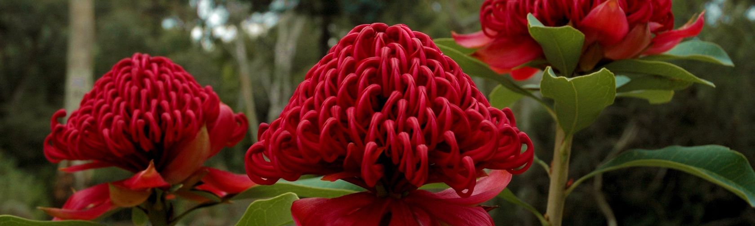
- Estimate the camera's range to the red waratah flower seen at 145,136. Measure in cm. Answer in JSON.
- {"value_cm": 42.5}
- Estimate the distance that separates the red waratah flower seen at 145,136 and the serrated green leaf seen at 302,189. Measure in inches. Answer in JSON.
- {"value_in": 3.0}
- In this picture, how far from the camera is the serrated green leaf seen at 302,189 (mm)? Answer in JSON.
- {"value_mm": 401}
